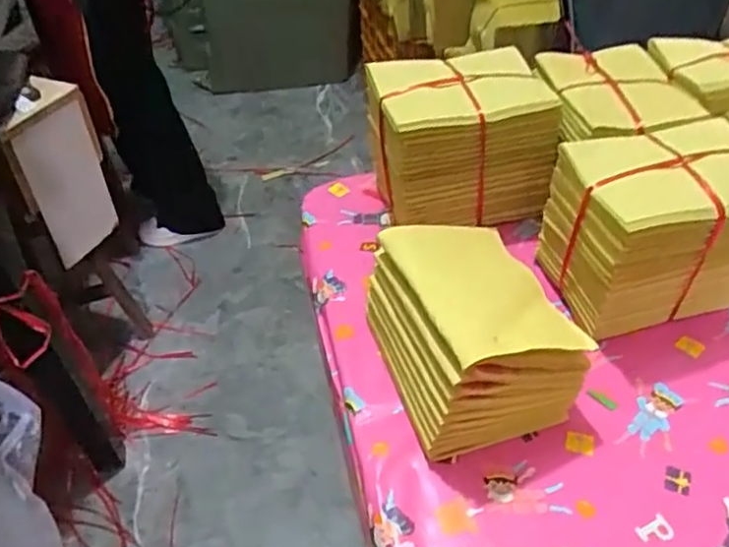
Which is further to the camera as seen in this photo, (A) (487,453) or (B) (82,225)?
(B) (82,225)

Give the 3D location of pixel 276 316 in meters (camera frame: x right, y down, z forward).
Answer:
(-0.218, 0.108, 1.650)

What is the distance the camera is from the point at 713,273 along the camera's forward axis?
543mm

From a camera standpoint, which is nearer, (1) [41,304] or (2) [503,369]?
(2) [503,369]

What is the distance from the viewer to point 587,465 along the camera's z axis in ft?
1.580

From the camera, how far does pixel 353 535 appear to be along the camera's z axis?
1.241m

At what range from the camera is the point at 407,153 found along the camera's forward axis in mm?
612

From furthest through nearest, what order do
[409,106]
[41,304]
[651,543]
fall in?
[41,304] > [409,106] > [651,543]

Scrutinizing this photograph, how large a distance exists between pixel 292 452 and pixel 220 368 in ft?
0.944

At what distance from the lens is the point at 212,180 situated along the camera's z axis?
2.083 metres

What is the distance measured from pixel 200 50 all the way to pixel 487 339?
85.75 inches

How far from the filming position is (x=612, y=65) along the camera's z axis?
67.9 cm

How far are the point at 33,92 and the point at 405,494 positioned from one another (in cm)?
113.6

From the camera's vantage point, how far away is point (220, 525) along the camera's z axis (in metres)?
1.280

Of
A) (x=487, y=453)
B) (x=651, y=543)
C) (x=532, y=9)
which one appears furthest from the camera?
(x=532, y=9)

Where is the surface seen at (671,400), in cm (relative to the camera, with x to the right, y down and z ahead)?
(24.9, 10.3, 51.8)

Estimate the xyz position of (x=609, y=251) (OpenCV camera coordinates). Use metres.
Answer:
(0.195, -0.017, 0.513)

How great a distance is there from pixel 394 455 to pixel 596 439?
15.7cm

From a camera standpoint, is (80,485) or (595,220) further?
(80,485)

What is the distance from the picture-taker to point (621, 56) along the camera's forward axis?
26.65 inches

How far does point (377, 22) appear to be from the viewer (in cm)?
213.3

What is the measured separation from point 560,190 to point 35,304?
0.973 meters

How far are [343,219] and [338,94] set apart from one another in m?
1.667
